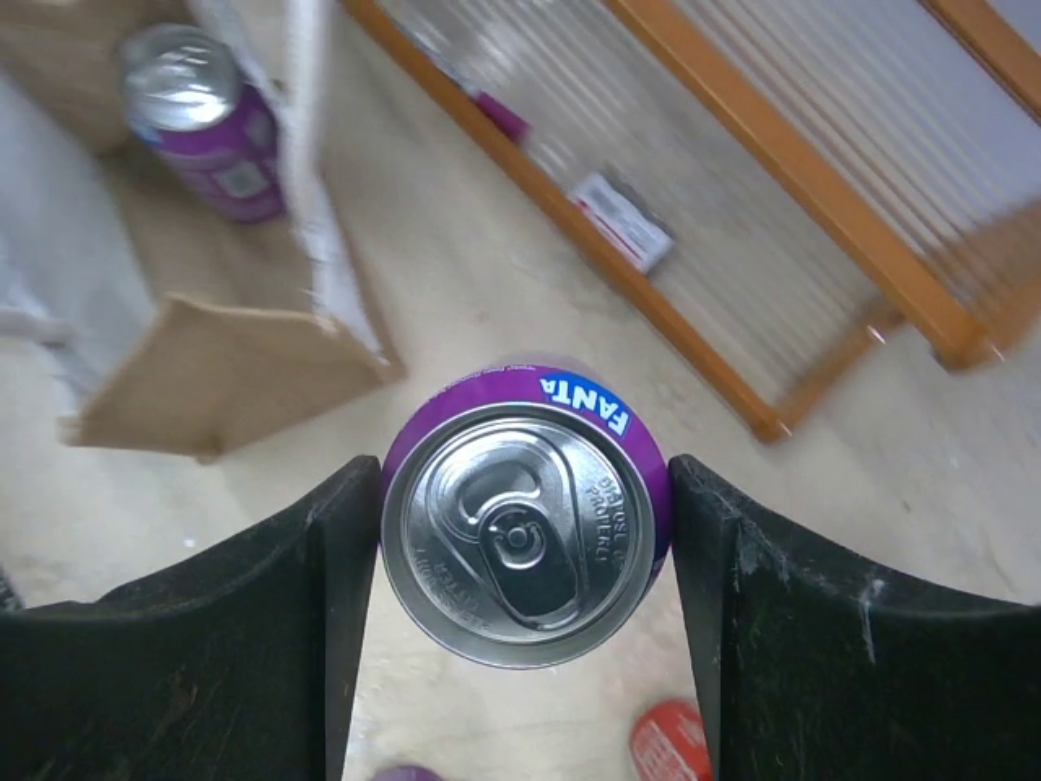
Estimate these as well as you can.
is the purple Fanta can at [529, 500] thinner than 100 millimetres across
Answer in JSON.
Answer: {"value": true}
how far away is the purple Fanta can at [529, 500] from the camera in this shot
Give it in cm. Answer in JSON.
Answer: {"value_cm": 12.4}
